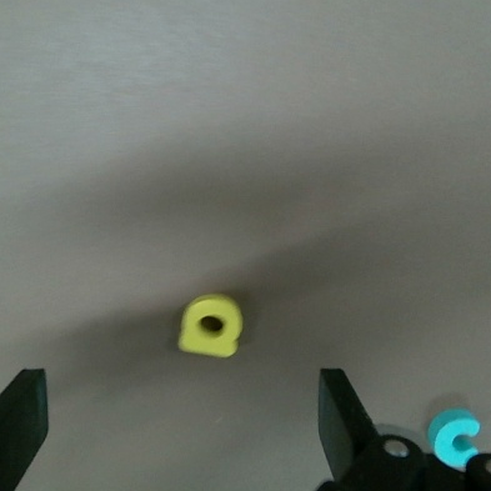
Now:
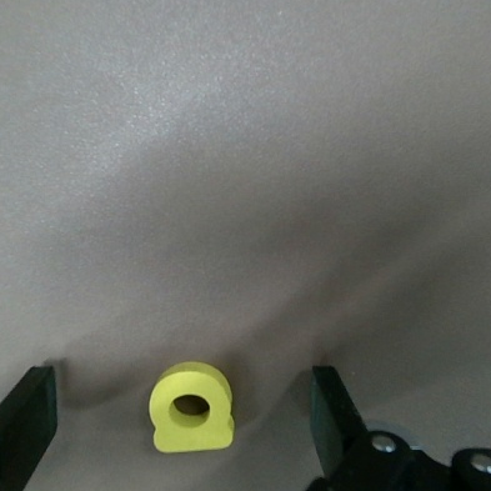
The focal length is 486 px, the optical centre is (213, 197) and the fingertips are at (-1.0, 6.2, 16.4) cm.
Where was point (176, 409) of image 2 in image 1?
[201, 323]
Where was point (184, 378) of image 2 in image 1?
[212, 304]
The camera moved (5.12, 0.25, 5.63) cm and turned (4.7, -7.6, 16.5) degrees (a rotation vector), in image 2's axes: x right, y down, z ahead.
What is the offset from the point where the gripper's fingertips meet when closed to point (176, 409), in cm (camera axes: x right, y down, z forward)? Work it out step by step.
In image 1: (201, 323)
Lens distortion: small
With the camera's turn undone = (201, 323) rotated by (-4.7, 7.6, -16.5) degrees = (309, 356)
Shift in x = 309 - 176 = 133 px
Pixels from centre = 309 - 213 = 96 px
Depth = (focal length · move right - pixels from centre · move ahead) / shift = (486 · 5.12 - 96 · 5.63) / 133 = (2488.32 - 540.48) / 133 = 1947.84 / 133 = 14.6 cm
Right of the camera = (x - centre x) · depth / focal length = (176 - 213) · 14.6 / 486 = -1.1 cm
Down from the camera = (y - centre y) · depth / focal length = (409 - 197) · 14.6 / 486 = 6.4 cm
Offset = (right, down, depth) - fingertips = (-1.1, 6.4, 14.6) - (-1.0, 6.2, 16.4) = (-0.1, 0.2, -1.8) cm
Is that point where the fingertips would close? yes
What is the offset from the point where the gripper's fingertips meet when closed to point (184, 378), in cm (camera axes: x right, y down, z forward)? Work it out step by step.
In image 1: (212, 304)
Lens distortion: small
With the camera's turn undone = (212, 304) rotated by (-4.7, 7.6, -16.5) degrees = (314, 334)
Shift in x = 314 - 184 = 130 px
Pixels from centre = 314 - 213 = 101 px
Depth = (focal length · move right - pixels from centre · move ahead) / shift = (486 · 5.12 - 101 · 5.63) / 130 = (2488.32 - 568.63) / 130 = 1919.69 / 130 = 14.8 cm
Right of the camera = (x - centre x) · depth / focal length = (184 - 213) · 14.8 / 486 = -0.9 cm
Down from the camera = (y - centre y) · depth / focal length = (378 - 197) · 14.8 / 486 = 5.5 cm
Offset = (right, down, depth) - fingertips = (-0.9, 5.5, 14.8) - (-1.0, 6.2, 16.4) = (0.1, -0.7, -1.6) cm
Is that point where the fingertips would close? yes
